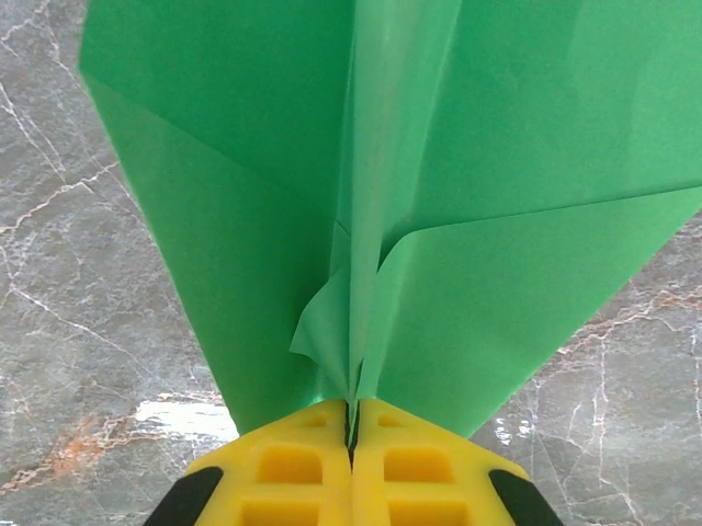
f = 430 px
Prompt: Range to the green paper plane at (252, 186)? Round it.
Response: approximately 9 centimetres

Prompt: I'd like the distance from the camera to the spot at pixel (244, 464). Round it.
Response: approximately 6 centimetres

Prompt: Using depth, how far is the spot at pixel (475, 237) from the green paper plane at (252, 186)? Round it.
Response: approximately 5 centimetres

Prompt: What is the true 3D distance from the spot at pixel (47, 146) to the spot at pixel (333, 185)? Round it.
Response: approximately 6 centimetres

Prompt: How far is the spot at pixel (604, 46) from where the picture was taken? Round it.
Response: approximately 8 centimetres

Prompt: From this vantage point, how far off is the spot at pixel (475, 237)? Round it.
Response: approximately 9 centimetres

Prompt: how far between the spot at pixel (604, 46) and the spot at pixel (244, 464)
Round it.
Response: approximately 10 centimetres

